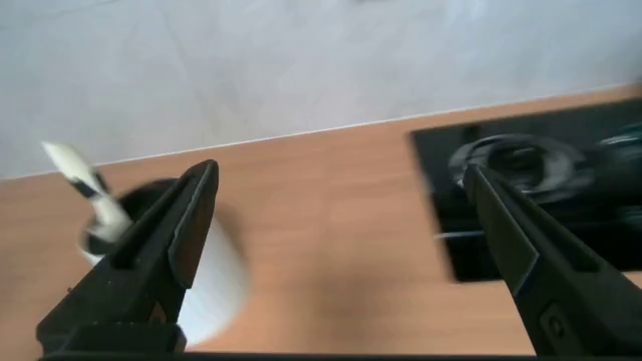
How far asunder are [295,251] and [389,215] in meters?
0.183

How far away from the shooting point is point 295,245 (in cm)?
58.3

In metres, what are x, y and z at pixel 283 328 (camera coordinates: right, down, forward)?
(-0.049, 0.212, 0.458)

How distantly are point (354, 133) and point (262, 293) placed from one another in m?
0.483

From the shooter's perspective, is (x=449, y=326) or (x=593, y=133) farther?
(x=593, y=133)

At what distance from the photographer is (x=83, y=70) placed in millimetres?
859

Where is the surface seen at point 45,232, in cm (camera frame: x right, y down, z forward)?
(-64.8, 12.9, 77.0)

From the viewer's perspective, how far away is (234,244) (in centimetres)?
61.2

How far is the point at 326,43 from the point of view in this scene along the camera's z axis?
0.766m

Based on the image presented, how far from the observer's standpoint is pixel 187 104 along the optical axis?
89.6 cm

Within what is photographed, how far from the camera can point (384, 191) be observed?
65.9 cm

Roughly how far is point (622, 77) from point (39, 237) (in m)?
1.423

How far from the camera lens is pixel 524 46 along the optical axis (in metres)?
0.740

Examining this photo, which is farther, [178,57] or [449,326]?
[178,57]

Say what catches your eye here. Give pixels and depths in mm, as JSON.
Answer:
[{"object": "holder", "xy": [217, 286], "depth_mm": 475}]

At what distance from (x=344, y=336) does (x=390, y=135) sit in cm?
51.2

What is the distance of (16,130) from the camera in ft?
3.296

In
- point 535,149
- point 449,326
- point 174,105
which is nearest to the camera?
point 449,326
